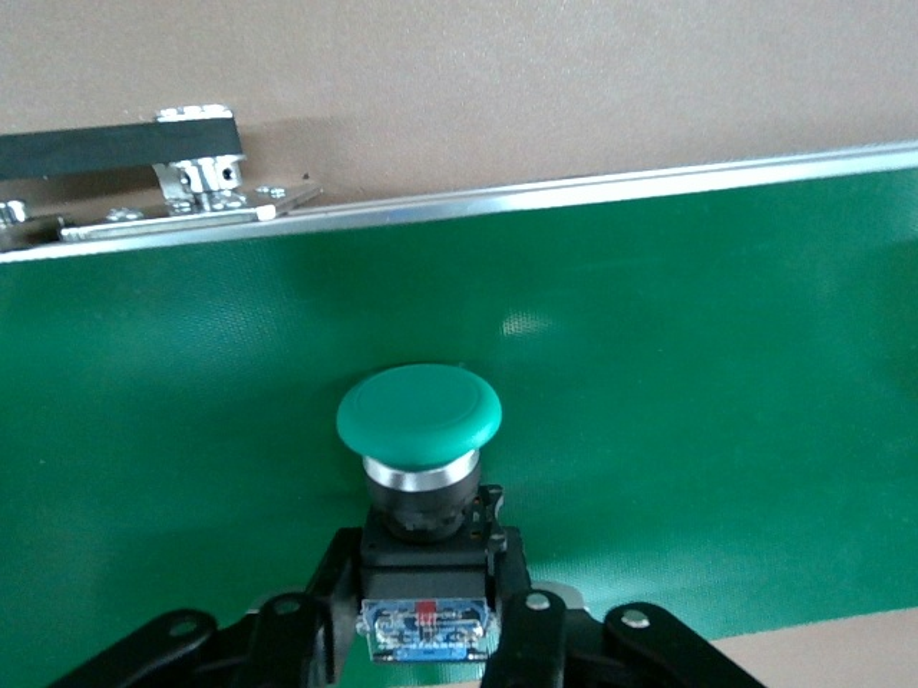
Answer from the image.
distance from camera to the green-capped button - 12.5 cm
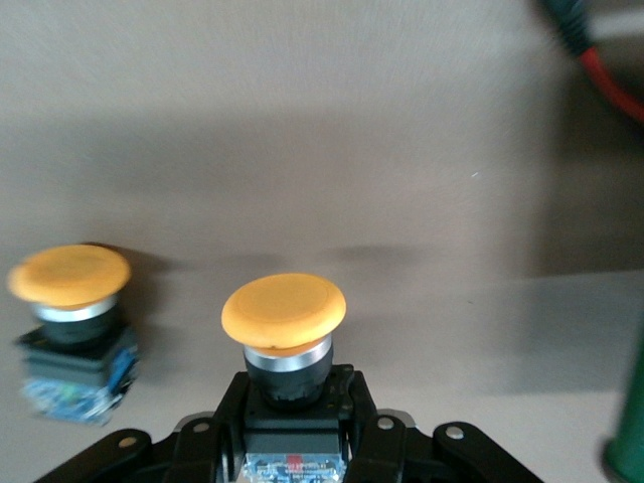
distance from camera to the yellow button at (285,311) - 12.1 cm
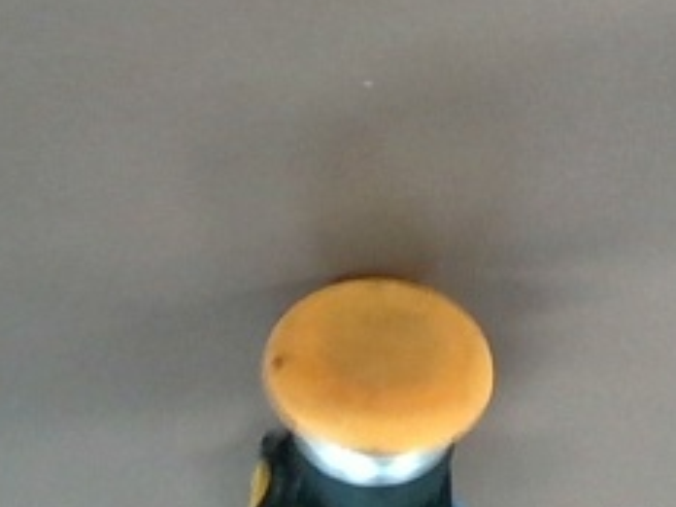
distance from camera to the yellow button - 19.0 cm
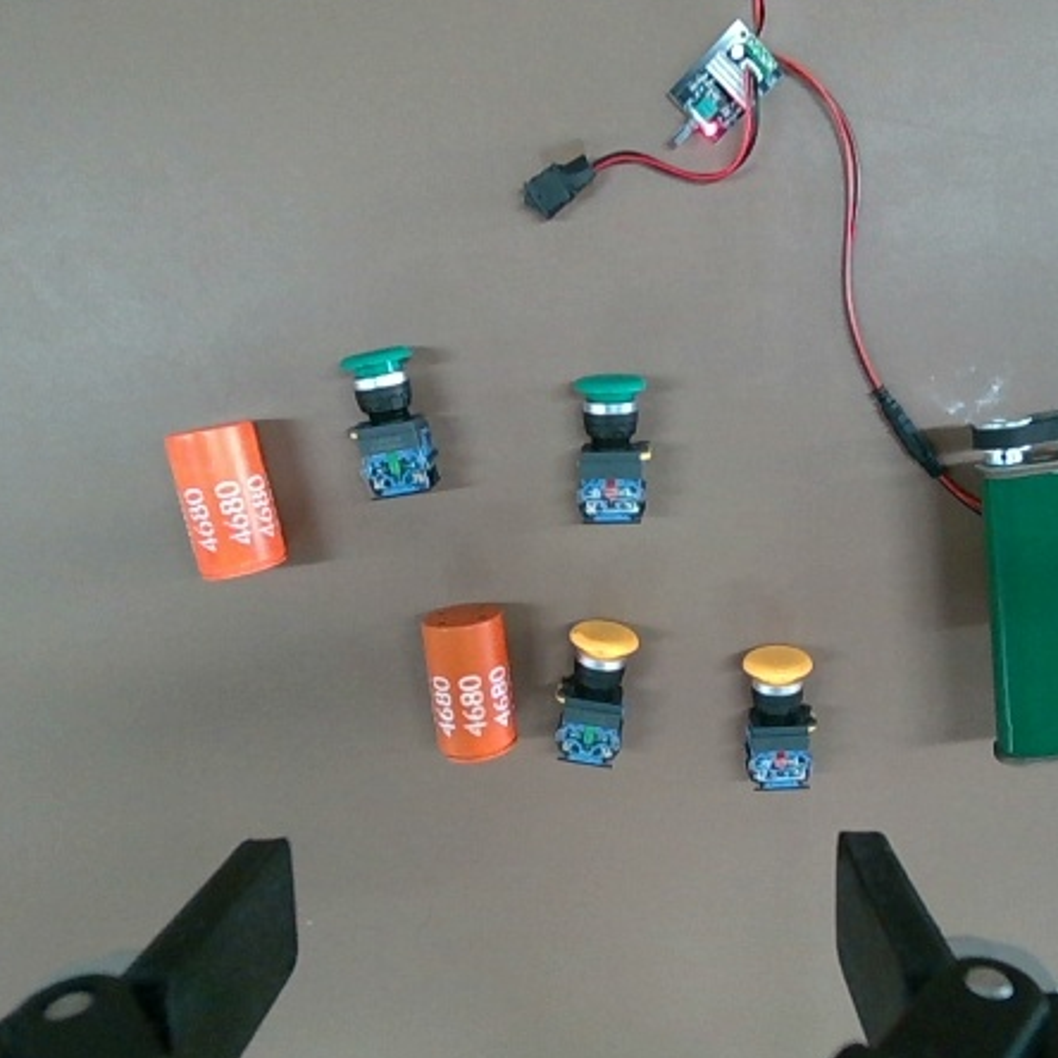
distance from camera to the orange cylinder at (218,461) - 48.5 cm
